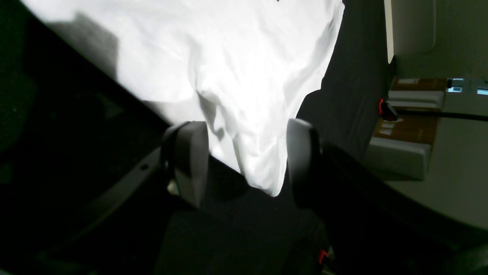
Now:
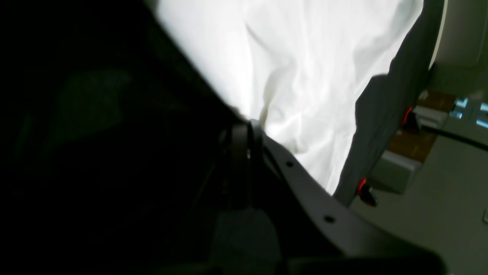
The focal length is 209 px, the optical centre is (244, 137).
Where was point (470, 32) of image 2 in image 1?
[414, 26]
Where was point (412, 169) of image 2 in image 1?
[423, 153]
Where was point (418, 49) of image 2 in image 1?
[365, 53]
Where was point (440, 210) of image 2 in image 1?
[464, 187]
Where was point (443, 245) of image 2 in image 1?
[476, 222]
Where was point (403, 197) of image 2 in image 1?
[423, 182]
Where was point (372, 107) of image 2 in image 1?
[332, 109]
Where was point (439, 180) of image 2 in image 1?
[455, 157]
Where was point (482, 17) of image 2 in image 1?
[419, 13]
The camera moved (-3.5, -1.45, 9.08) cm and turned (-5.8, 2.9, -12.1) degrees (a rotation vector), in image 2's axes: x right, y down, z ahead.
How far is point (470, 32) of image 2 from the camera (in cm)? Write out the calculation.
Same point in image 1: (414, 26)
Lens distortion: too large to triangulate
Depth by eye ≈ 50.8 cm
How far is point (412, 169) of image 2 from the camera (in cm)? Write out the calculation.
Same point in image 1: (423, 153)
Lens distortion: small
Without the rotation = (423, 153) rotated by (5.8, -2.9, 12.1) degrees = (399, 166)
Shift in x = 399 - 412 = -13 px
Pixels from centre = 399 - 244 = 155 px
Depth = (focal length · move right - pixels from centre · move ahead) / shift = (209 · (-3.5) - 155 · 9.08) / (-13) = (-731.5 - 1407.4) / (-13) = -2138.9 / (-13) = 164.5 cm
